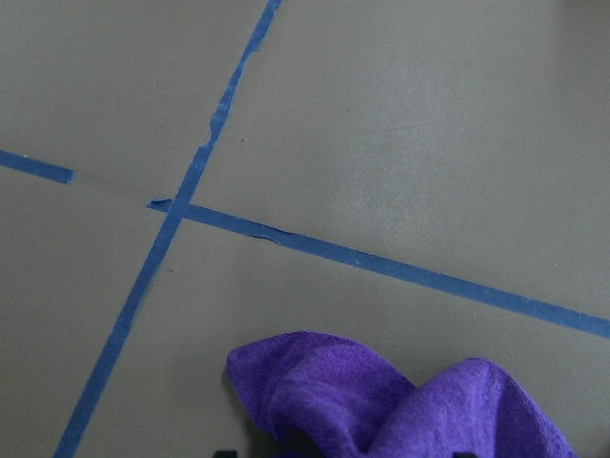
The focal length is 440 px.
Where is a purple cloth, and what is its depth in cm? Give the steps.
Pixel: (318, 386)
Endpoints: (238, 395), (527, 395)
Size in pixels = 527 - 238 = 289 px
Real size: about 14.5 cm
Distance from the camera = focal length * real size / size in pixels = 440 * 14.5 / 289 = 22.1 cm
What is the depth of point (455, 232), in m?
0.264
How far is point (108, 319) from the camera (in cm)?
24.3
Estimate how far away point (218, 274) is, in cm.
25.3
